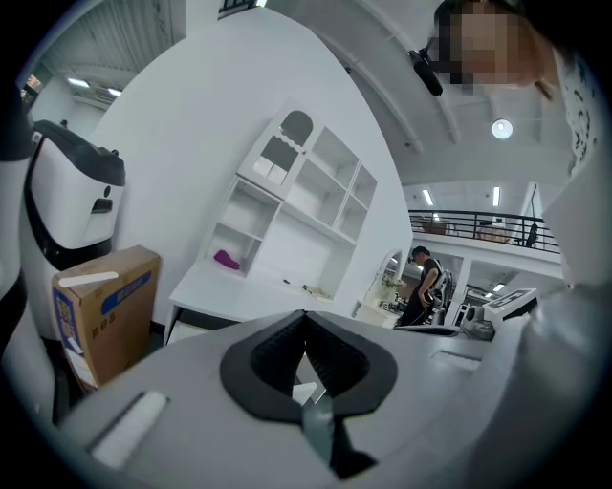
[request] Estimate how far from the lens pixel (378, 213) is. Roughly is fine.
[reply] Looks like 160cm.
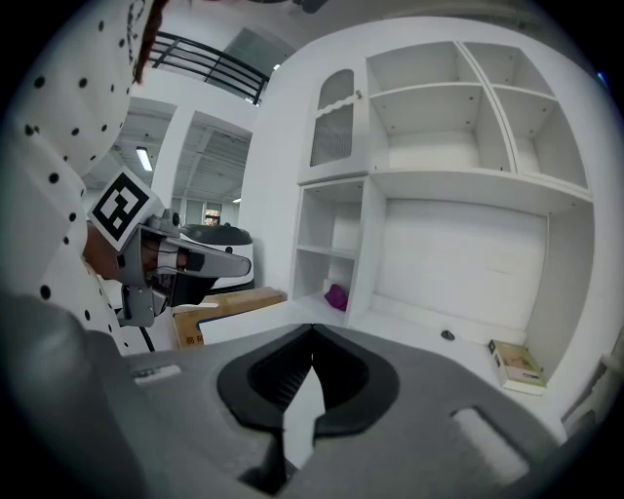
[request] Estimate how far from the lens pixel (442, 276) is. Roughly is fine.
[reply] Looks like 44cm.
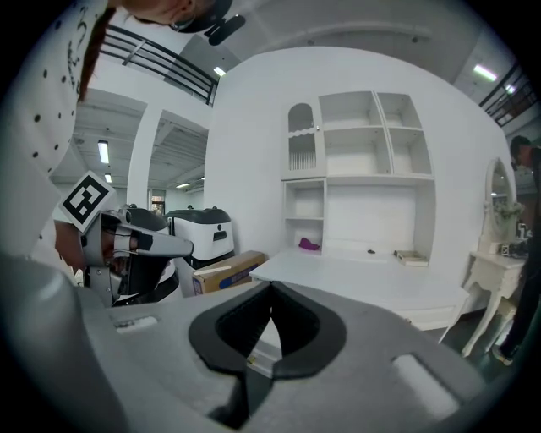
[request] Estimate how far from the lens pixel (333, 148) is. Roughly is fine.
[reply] Looks like 88cm.
